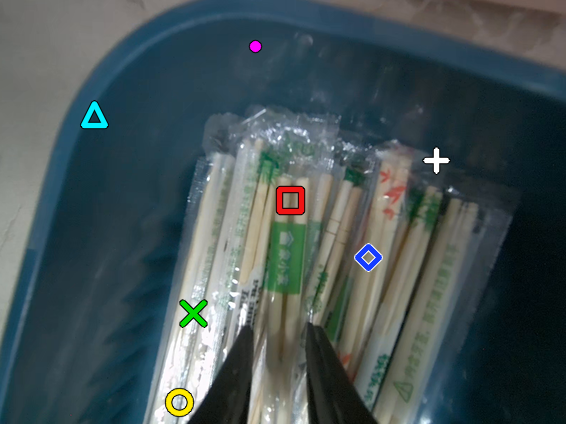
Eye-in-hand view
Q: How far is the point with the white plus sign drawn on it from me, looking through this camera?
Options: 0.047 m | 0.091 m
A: 0.091 m
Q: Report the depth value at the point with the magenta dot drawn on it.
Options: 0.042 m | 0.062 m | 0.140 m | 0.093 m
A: 0.062 m
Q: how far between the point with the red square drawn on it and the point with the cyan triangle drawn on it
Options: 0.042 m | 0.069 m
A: 0.069 m
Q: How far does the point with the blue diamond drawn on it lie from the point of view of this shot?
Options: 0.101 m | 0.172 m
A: 0.101 m
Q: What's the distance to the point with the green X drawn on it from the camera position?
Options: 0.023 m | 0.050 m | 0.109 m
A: 0.109 m
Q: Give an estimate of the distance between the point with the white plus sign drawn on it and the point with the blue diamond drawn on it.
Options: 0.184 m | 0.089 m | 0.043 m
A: 0.043 m
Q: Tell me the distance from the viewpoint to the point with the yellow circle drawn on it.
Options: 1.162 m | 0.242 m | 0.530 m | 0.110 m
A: 0.110 m
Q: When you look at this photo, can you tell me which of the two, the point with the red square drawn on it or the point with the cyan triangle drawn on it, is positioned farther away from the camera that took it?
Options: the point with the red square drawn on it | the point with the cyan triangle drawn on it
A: the point with the red square drawn on it
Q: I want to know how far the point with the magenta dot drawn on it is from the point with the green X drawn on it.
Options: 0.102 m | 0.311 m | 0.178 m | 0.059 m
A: 0.102 m
